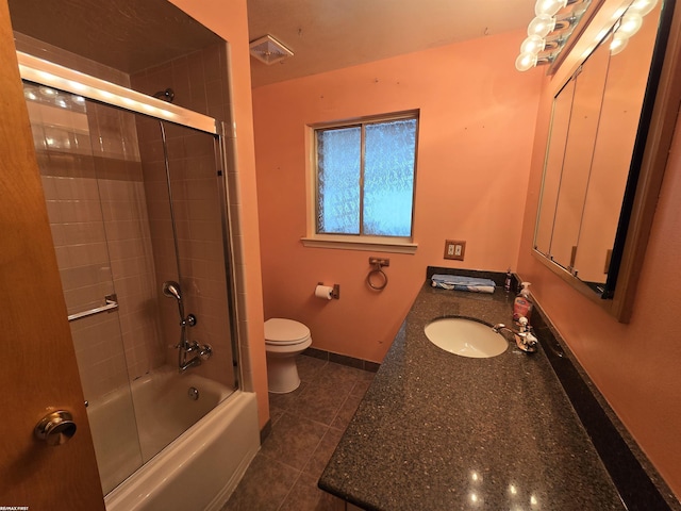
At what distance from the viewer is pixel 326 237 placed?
2.19m

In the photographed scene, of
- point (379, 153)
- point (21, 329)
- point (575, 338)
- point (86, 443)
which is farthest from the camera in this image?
point (379, 153)

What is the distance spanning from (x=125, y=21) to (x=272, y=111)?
1.19m

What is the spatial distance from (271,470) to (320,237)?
1560 millimetres

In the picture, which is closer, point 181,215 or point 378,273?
point 181,215

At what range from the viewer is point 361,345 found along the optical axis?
2.24 meters

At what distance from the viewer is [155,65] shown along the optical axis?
4.48 feet

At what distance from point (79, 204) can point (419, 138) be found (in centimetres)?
207

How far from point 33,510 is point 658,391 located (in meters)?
1.17

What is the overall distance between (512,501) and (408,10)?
1974mm

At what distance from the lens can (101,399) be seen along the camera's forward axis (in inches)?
57.2

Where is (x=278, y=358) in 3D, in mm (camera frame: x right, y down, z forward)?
(-483, 797, 1996)

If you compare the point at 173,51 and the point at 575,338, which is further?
the point at 173,51

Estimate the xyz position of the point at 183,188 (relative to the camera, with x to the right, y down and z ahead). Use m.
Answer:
(-0.88, -0.37, 1.44)

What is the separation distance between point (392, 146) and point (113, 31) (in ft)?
5.36

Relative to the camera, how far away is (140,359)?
170 centimetres

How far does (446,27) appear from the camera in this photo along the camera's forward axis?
4.87 feet

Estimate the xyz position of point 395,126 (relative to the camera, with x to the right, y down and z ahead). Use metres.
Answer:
(0.41, -0.97, 1.94)

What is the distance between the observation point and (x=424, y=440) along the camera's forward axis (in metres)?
0.62

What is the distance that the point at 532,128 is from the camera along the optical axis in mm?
1547

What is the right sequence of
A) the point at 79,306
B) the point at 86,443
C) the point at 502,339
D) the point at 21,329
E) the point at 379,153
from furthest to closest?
the point at 379,153, the point at 79,306, the point at 502,339, the point at 86,443, the point at 21,329

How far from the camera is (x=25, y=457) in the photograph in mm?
476

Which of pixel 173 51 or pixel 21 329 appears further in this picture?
pixel 173 51
